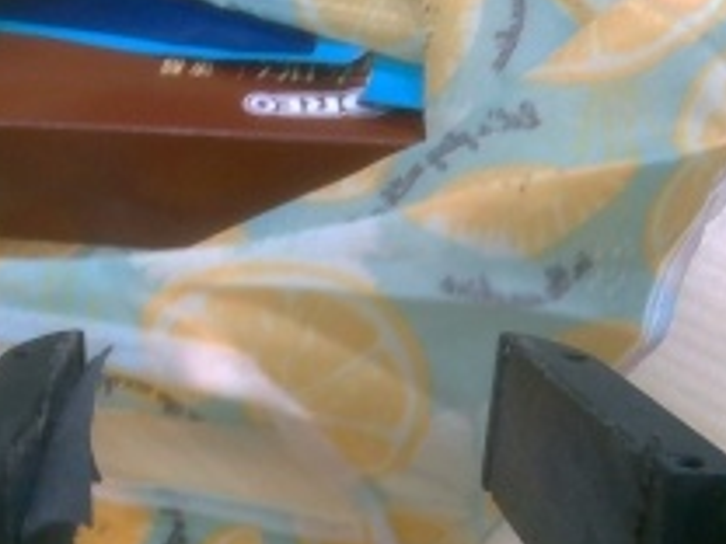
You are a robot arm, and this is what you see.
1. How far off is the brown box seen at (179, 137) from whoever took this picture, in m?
0.203 m.
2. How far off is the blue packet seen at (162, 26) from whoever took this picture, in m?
0.228 m.
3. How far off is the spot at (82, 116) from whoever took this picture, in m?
0.203 m.
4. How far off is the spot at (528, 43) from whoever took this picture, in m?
0.189 m.
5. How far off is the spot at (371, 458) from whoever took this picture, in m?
0.133 m.
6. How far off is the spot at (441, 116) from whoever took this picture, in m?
0.188 m.
